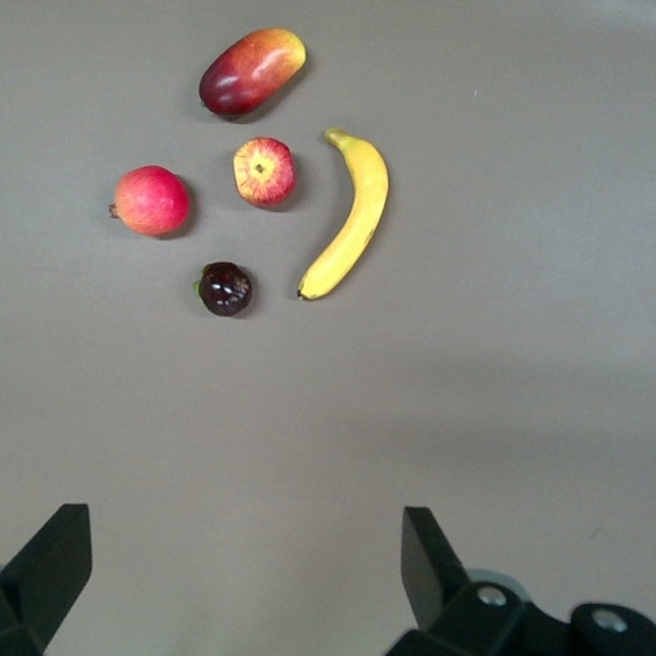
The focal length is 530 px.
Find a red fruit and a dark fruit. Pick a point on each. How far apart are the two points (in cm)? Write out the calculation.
Red fruit: pixel (151, 200), depth: about 55.6 cm
Dark fruit: pixel (226, 289), depth: about 57.7 cm
Gap across the image: about 12.0 cm
Depth gap = 57.7 - 55.6 = 2.1 cm
Distance = sqrt(gap across the image^2 + depth gap^2) = sqrt(12.0^2 + 2.1^2) = 12.2 cm
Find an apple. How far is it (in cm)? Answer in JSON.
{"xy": [265, 171], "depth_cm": 54.9}
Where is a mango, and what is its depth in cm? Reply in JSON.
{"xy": [252, 70], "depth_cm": 54.7}
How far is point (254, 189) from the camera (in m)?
0.55
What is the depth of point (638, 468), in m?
0.61
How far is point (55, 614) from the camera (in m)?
0.13
